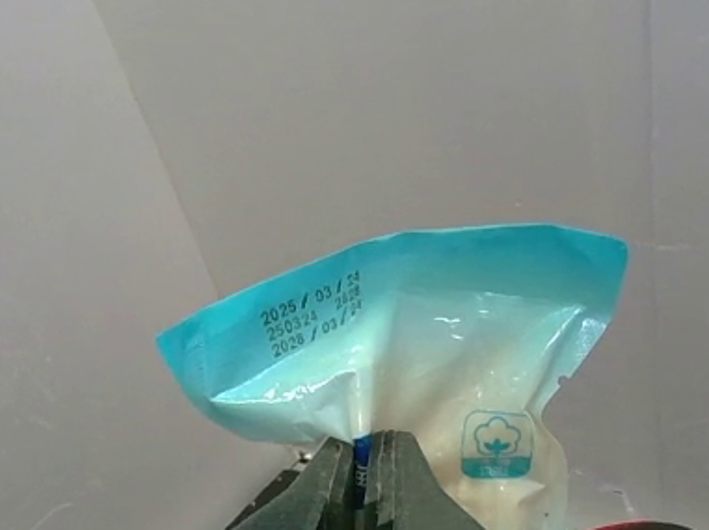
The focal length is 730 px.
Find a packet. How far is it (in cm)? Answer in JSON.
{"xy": [434, 335], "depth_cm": 13.7}
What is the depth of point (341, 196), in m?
0.554
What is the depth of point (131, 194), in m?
0.608
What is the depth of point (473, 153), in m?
0.477
